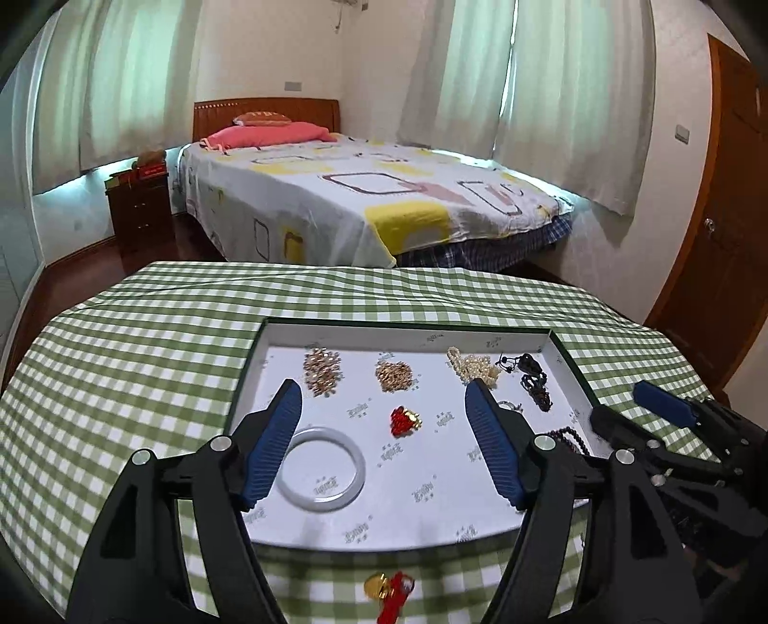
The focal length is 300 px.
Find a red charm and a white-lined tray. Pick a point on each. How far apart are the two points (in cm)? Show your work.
Red charm: pixel (403, 422), depth: about 22.9 cm
White-lined tray: pixel (497, 527), depth: about 16.4 cm
Difference in the image plane: about 9.8 cm
Depth difference = 22.9 - 16.4 = 6.5 cm
Total distance = sqrt(difference in the image plane^2 + depth difference^2) = sqrt(9.8^2 + 6.5^2) = 11.8 cm
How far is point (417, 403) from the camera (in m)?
0.259
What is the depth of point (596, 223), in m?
1.279
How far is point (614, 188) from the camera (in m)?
1.081
